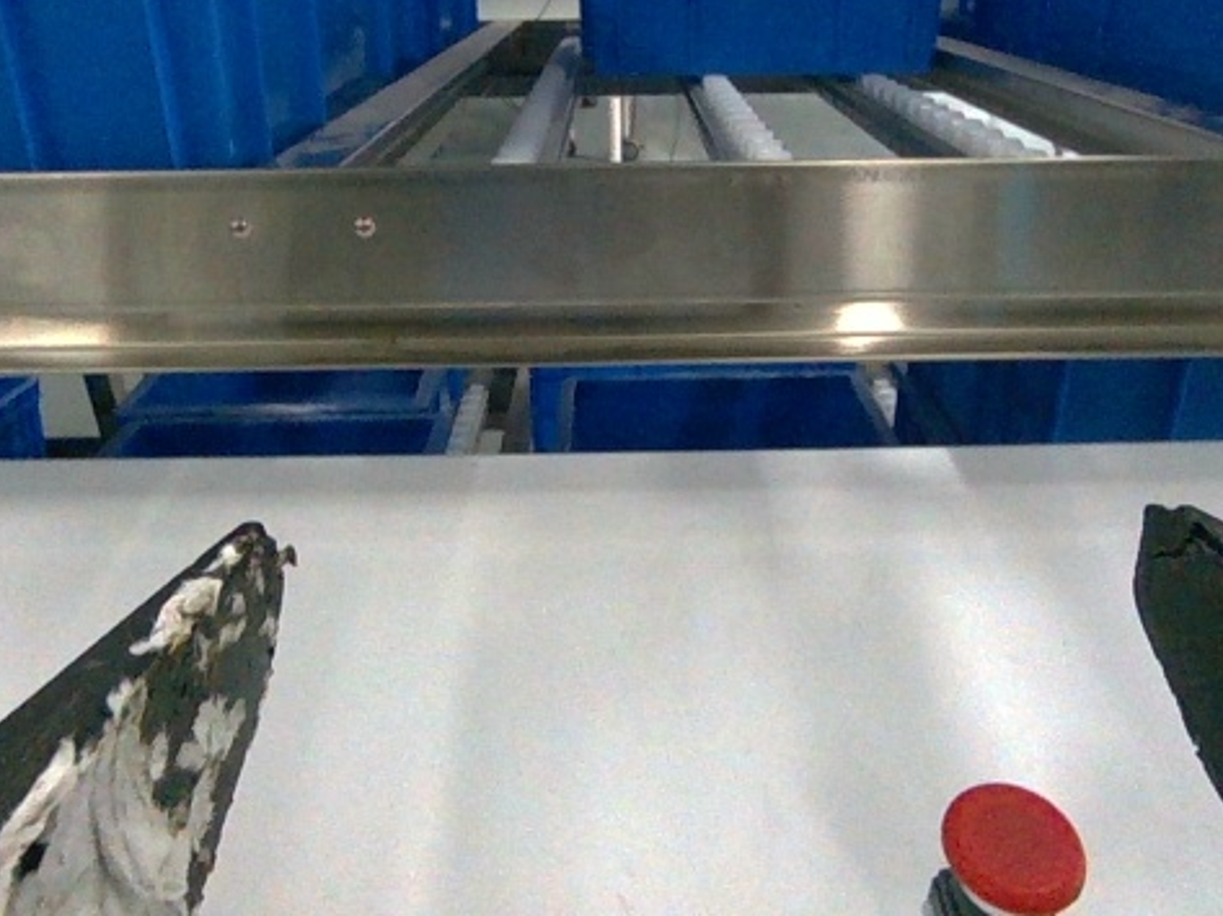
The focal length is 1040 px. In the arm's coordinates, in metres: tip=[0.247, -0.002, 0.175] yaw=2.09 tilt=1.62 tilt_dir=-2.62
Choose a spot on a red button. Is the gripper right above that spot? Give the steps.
Red button: pixel (1007, 847)
Where the gripper would land: below the image
Gap right in the image ≈ 0.096 m
Gap up in the image ≈ 0.099 m
Image right, in the arm's axes = (cos(yaw), sin(yaw)) = (cos(2.09), sin(2.09)) = (-0.496, 0.868)
Image up, in the arm's axes = (-sin(yaw), cos(yaw)) = (-0.868, -0.496)
Move = gap right × image right + gap up × image up = 0.096 × (-0.496, 0.868) + 0.099 × (-0.868, -0.496) = (-0.134, 0.034) m
New position = tip + move = (0.247, -0.002) + (-0.134, 0.034) = (0.113, 0.032) m
Distance to move = √((-0.134)² + 0.034²) = 0.138 m
Lined up (within 0.02 m)? 0.138 ≥ 0.02, so no
